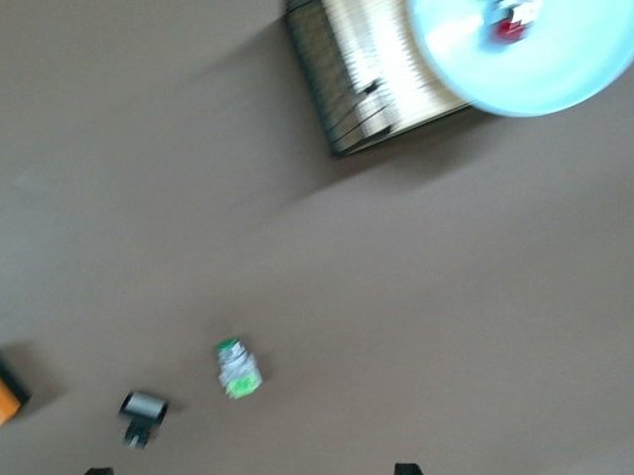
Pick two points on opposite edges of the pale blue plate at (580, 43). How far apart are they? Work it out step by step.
True span ≈ 15.7 cm
Edges: (427, 58), (633, 58)
Apparent span = 633 − 427 = 206 px
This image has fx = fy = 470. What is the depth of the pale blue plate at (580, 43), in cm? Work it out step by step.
Depth = focal length × true span ÷ apparent span = 470 × 15.7 ÷ 206 = 35.8 cm
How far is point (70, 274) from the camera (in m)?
0.545
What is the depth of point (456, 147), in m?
0.535
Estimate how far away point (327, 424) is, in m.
0.602
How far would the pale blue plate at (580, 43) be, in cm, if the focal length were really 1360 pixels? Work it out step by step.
Depth = focal length × true span ÷ apparent span = 1360 × 15.7 ÷ 206 = 103.7 cm
